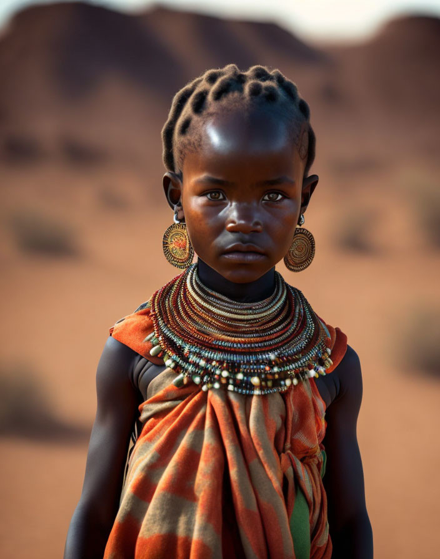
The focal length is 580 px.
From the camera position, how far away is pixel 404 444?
5.95 m

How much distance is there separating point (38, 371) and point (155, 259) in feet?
11.1

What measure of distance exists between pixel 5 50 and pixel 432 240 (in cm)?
1182

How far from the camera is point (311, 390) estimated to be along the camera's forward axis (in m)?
1.49

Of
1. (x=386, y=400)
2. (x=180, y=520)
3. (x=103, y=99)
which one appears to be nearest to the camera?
(x=180, y=520)

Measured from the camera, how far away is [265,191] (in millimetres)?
1371

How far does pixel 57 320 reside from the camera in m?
8.37

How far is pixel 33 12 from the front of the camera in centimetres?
1597

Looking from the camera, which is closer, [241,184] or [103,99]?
[241,184]

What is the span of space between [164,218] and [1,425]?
6204mm

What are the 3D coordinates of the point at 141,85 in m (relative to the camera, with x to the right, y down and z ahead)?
(-2.08, -5.14, 15.32)

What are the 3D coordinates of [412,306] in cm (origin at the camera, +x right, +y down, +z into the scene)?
(294, 41, 880)

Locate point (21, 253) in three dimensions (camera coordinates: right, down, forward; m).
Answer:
(-3.52, -0.46, 10.27)

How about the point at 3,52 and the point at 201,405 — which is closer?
the point at 201,405

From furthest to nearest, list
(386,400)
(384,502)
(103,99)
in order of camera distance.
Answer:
1. (103,99)
2. (386,400)
3. (384,502)

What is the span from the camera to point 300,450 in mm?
1451

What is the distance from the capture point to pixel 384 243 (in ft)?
35.4

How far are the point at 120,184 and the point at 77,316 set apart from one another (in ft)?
16.9

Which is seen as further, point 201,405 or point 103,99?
point 103,99

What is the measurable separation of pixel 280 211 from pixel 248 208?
0.29ft

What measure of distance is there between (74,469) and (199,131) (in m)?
4.81

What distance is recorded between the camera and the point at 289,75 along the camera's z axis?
51.0 ft

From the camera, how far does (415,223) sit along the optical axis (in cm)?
1137
